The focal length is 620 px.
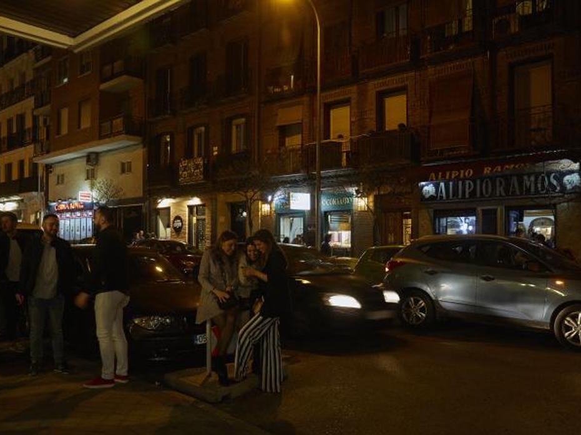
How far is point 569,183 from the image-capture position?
18111 mm

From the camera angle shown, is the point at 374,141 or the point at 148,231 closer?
the point at 374,141

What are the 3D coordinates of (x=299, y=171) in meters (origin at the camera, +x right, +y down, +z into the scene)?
(0.36, -1.87, 25.28)

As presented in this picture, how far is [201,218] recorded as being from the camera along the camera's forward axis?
3111 cm

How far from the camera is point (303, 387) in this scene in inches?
270

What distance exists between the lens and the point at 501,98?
20230 mm

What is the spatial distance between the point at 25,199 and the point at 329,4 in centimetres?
3011

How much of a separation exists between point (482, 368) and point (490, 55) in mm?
14913

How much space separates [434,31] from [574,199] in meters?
7.82

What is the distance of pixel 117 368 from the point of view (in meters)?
6.53

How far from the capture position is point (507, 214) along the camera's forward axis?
20.0 m

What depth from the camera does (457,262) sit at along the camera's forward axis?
1055 cm

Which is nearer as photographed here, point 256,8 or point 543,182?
point 543,182

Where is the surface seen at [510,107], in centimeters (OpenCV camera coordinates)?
(710, -356, 1999)

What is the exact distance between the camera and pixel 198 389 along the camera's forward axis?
6.36 metres

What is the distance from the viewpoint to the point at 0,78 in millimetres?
48391

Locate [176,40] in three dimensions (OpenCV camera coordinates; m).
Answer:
(-5.85, -9.07, 31.84)

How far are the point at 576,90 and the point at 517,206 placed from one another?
393 cm

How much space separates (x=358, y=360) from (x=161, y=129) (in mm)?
26951

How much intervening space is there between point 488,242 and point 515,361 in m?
2.57

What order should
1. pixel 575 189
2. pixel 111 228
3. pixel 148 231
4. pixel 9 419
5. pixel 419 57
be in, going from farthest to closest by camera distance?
pixel 148 231, pixel 419 57, pixel 575 189, pixel 111 228, pixel 9 419

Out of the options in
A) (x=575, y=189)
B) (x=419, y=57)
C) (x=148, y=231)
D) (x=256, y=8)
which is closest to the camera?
(x=575, y=189)
